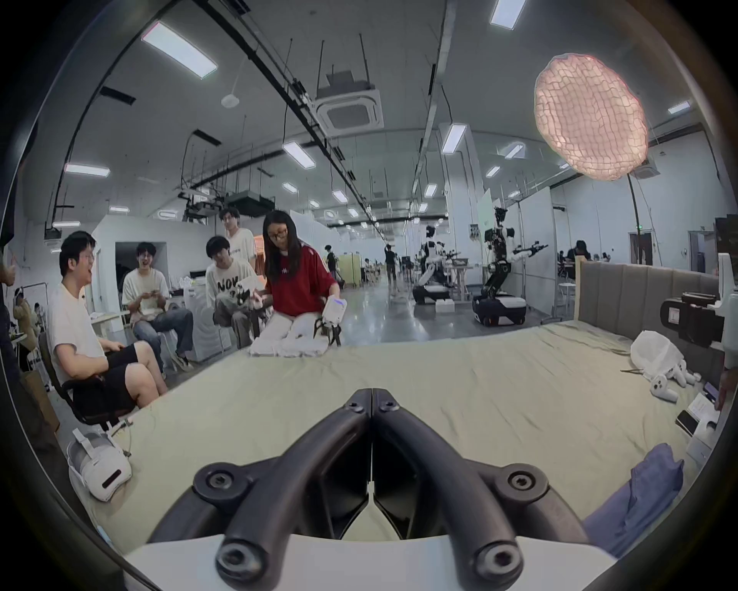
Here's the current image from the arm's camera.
By my estimate, pixel (492,221) is 335 cm from the camera.
From where the picture was taken, pixel (330,230) is about 764 cm away.
Pixel (199,256) appears at a camera distance of 583 cm.
The estimated depth of pixel (428,156) from the camera is 602 cm.
The z-distance from the camera to pixel (490,338) is 95 cm.
The vector from pixel (490,338) to pixel (522,351) has a length of 22 cm.
